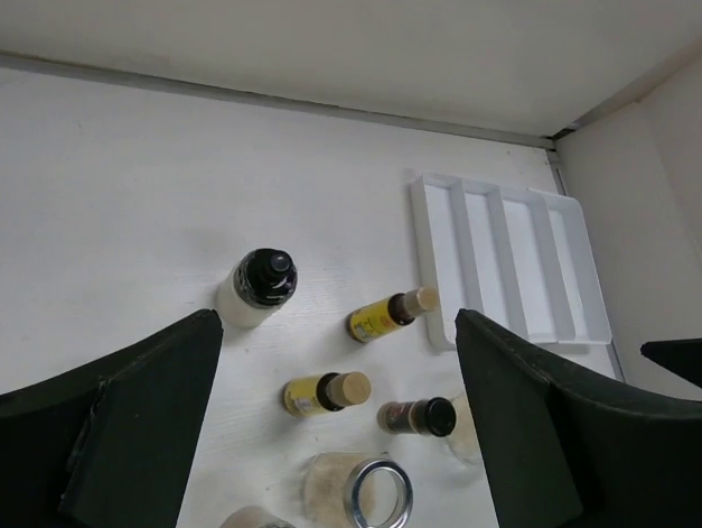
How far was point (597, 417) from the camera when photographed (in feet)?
0.206

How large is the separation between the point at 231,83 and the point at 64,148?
8.64 inches

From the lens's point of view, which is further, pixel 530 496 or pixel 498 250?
pixel 498 250

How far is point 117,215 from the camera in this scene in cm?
47.8

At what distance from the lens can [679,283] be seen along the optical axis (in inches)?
29.48

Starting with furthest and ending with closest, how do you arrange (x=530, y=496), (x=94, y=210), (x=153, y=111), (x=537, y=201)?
(x=537, y=201)
(x=153, y=111)
(x=94, y=210)
(x=530, y=496)

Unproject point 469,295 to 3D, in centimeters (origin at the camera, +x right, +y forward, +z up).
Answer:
(18.0, 66.2, -4.8)

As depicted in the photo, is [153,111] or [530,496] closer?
[530,496]

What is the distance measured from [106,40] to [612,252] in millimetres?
885

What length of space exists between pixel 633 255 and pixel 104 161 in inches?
34.35

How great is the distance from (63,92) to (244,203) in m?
0.231

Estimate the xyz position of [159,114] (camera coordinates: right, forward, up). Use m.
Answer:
(-0.234, 0.537, 0.182)

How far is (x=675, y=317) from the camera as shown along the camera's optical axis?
0.751 m

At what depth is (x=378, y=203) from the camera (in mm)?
645

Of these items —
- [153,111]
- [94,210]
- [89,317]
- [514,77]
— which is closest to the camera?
[89,317]

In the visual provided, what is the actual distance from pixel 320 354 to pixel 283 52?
1.238 feet

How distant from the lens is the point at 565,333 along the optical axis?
71.5 cm

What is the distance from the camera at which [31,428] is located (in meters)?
0.063

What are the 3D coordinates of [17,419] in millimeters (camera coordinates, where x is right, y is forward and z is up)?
(-47, 61, -22)

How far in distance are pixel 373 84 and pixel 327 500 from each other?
1.771 feet

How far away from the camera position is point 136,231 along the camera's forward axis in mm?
482

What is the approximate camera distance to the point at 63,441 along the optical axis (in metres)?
0.069

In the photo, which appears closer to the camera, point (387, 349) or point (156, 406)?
point (156, 406)
